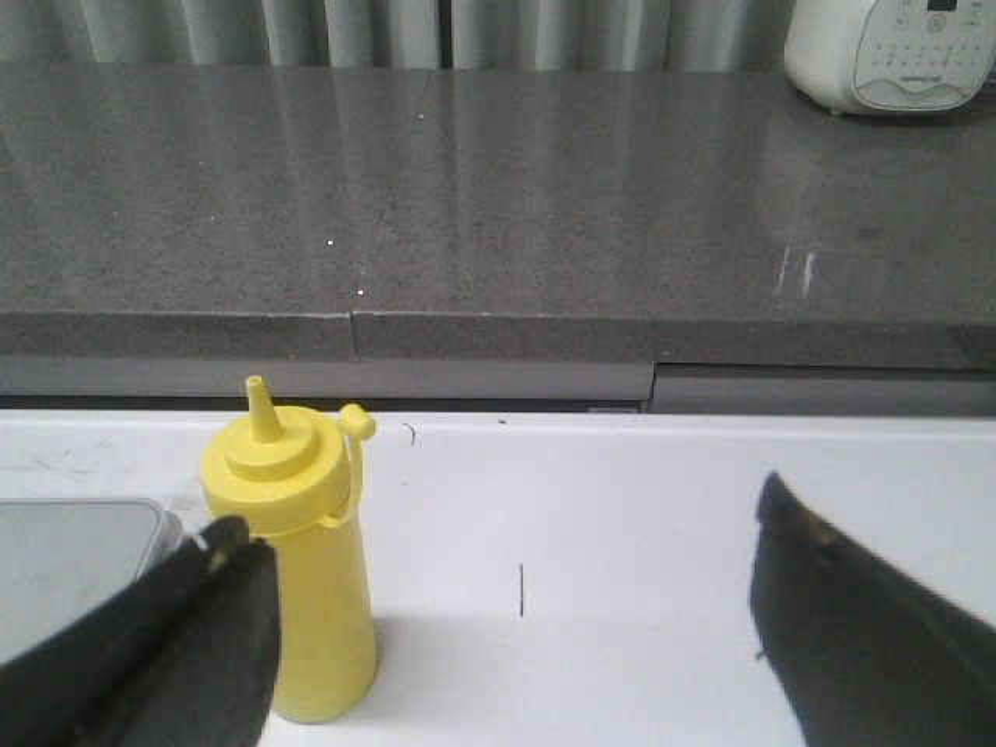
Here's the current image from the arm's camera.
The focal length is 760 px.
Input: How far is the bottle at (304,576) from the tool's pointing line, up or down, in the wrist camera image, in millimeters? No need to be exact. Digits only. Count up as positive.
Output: -131
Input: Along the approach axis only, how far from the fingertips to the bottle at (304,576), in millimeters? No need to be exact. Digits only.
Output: 174
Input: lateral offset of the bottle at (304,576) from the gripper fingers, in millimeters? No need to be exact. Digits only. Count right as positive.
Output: -84
